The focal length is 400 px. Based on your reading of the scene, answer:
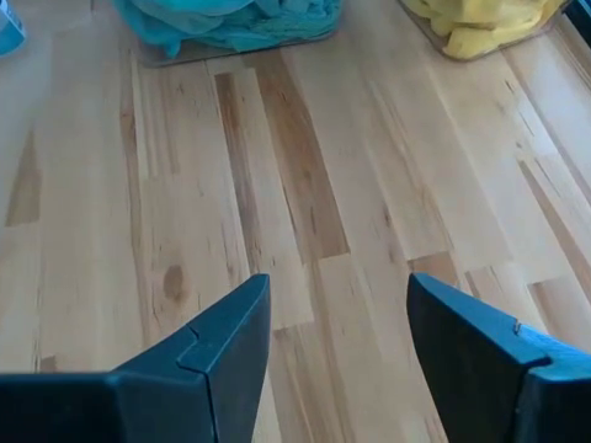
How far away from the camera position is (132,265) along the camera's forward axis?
0.35m

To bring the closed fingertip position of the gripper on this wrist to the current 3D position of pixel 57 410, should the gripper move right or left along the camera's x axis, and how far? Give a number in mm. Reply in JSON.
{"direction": "left", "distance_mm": 35}

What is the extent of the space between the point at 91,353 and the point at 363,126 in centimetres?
31.5

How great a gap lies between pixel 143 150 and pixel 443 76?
0.32m

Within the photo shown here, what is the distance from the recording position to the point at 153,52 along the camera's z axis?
0.45 m

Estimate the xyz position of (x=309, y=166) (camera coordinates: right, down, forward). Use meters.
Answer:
(0.014, -0.052, 0.381)

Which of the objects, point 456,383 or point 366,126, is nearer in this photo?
point 456,383

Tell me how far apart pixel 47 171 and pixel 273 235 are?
235 millimetres

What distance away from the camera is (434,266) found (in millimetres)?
335

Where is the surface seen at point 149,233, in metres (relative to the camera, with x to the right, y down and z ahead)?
(-0.130, 0.011, 0.361)

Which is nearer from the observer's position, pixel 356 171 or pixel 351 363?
pixel 351 363

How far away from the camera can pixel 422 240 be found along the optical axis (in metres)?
0.34

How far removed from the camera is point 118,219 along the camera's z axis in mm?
368

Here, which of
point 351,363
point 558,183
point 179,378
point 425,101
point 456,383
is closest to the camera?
point 179,378

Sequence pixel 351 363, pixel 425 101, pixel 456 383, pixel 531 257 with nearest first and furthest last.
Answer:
pixel 456 383 < pixel 351 363 < pixel 531 257 < pixel 425 101

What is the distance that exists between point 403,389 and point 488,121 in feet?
0.89

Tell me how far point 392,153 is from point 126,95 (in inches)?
11.25

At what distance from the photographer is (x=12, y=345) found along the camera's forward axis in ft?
1.07

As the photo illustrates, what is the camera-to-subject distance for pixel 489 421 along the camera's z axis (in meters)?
0.07

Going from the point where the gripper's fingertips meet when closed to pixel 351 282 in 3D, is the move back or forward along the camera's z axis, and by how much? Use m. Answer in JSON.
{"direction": "forward", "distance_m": 0.224}

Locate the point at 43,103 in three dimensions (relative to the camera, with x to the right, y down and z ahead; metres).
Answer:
(-0.268, -0.125, 0.430)

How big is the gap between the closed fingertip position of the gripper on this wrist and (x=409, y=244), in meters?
0.25

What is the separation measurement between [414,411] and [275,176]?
23.0 centimetres

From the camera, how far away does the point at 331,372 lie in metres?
0.31

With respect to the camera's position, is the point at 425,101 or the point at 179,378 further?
the point at 425,101

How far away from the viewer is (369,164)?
1.241ft

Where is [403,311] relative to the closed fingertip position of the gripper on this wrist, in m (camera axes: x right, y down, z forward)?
(0.074, 0.055, 0.212)
